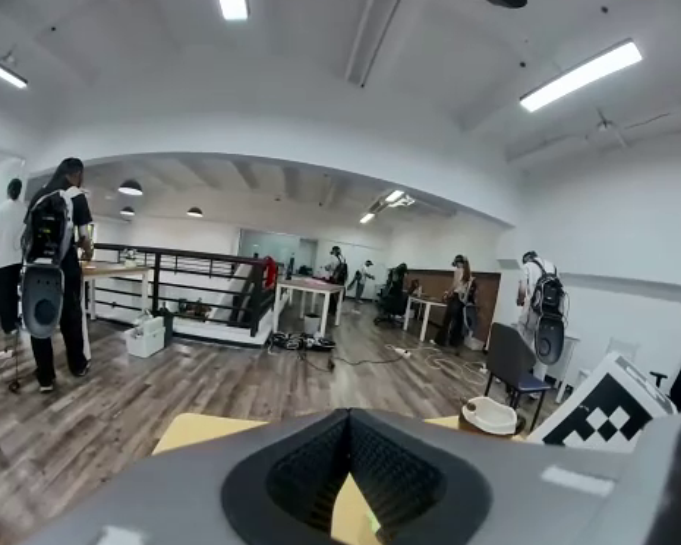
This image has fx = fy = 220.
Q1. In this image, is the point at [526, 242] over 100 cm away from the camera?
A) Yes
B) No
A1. A) Yes

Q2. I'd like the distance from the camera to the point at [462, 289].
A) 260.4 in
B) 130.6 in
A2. B) 130.6 in

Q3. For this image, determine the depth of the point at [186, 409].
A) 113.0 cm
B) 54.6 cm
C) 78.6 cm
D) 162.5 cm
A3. A) 113.0 cm

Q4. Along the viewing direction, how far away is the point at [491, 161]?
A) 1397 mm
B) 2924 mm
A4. B) 2924 mm

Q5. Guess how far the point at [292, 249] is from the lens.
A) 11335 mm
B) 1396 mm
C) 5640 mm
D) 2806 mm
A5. C) 5640 mm

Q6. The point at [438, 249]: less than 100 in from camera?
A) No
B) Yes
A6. A) No

